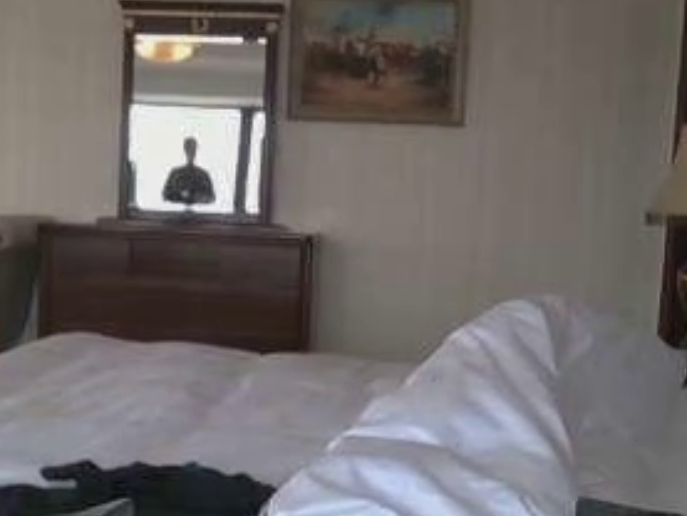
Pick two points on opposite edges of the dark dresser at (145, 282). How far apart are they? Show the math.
Physical size ~ 112.4 cm
Endpoints: (41, 277), (309, 291)
Size in the image = sqrt((309 - 41)**2 + (291 - 277)**2) = 268 px
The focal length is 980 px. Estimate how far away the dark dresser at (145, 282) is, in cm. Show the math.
Distance = focal length * physical size / size in the image = 980 * 112.4 / 268 = 411.0 cm
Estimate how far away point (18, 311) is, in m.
4.226
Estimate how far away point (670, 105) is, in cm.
433.4
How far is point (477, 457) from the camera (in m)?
0.997
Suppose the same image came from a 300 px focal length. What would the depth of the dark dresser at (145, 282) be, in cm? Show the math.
Distance = focal length * physical size / size in the image = 300 * 112.4 / 268 = 125.8 cm
